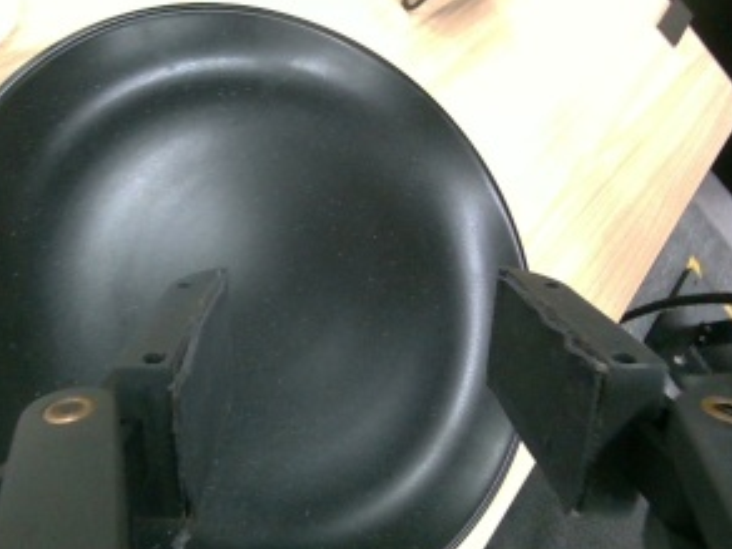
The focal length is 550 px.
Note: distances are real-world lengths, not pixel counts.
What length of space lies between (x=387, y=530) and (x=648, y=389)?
5.44 inches

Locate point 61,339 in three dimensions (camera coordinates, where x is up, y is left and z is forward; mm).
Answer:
(-20, 94, 158)

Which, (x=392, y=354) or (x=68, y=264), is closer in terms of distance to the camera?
(x=68, y=264)

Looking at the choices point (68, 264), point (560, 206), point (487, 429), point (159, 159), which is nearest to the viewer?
point (68, 264)

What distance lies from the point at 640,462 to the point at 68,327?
0.155 meters

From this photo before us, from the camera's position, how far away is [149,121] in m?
0.188

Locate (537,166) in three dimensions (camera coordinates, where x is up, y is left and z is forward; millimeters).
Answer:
(60, -94, 313)

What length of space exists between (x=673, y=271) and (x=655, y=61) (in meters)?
1.226

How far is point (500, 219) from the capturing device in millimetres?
238

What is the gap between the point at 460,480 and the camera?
0.201 metres

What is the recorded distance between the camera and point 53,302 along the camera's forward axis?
15.9cm

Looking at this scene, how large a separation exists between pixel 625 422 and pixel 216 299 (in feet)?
0.206

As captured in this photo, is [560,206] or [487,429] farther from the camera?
[560,206]

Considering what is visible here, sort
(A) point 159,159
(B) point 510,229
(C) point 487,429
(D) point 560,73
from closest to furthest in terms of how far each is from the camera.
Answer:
1. (A) point 159,159
2. (C) point 487,429
3. (B) point 510,229
4. (D) point 560,73

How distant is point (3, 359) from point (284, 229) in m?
0.106

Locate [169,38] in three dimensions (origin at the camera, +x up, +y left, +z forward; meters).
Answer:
(0.084, 0.070, 0.188)

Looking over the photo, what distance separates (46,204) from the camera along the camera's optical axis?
0.531ft

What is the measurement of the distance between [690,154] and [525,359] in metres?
0.371

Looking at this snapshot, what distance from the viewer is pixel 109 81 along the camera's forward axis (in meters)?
0.176

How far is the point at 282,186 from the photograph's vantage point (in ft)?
0.703

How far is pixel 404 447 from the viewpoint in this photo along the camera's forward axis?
206 mm

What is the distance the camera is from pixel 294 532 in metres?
0.174

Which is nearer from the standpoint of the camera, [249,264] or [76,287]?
[76,287]
